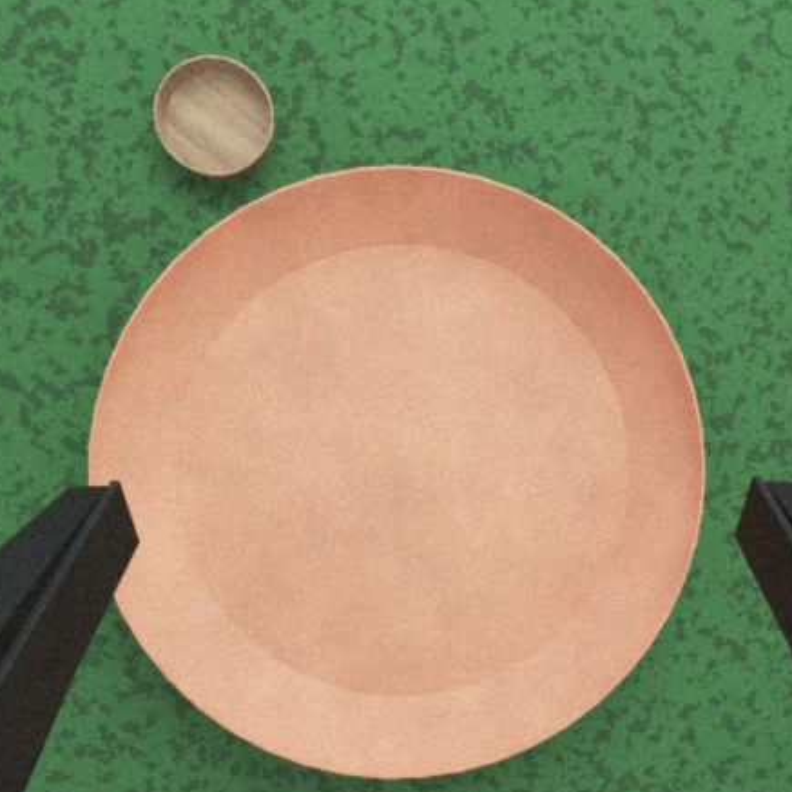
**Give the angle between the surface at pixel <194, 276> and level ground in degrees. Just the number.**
47

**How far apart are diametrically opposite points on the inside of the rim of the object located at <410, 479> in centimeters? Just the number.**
27.5

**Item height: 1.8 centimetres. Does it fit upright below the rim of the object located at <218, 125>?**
No

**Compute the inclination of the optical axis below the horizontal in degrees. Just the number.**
88

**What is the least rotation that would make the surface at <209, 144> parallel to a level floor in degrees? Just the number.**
0

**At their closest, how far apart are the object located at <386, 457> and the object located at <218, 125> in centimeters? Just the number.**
2.8

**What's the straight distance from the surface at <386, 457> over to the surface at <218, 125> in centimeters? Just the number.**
17.3

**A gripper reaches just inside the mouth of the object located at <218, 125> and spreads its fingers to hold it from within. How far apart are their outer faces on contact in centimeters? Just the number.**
5.1

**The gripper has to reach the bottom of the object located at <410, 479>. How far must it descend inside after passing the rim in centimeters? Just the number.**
2.6

